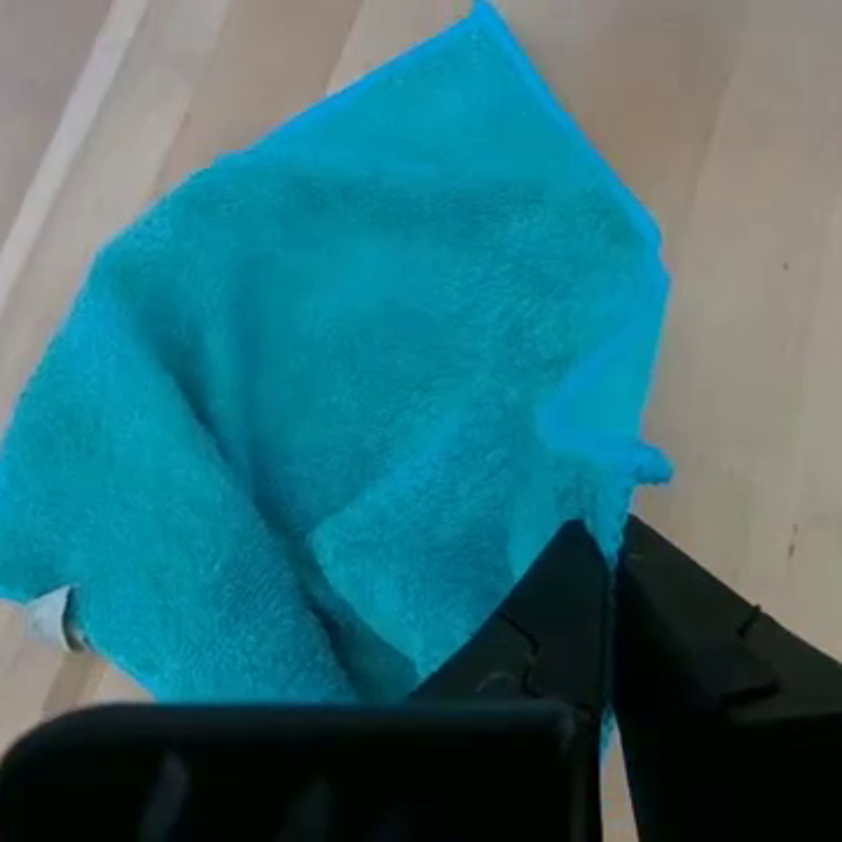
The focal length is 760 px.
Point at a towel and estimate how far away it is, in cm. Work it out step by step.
Location: (323, 401)
Edge pixels: (54, 596), (641, 208)
Apparent span = √((641 − 54)² + (596 − 208)²) = 704 px
Physical span ≈ 23.8 cm
Distance = focal length × physical span / apparent span = 760 × 23.8 / 704 = 25.7 cm
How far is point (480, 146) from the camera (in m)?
0.275
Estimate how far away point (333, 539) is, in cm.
24.7
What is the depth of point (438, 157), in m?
0.273
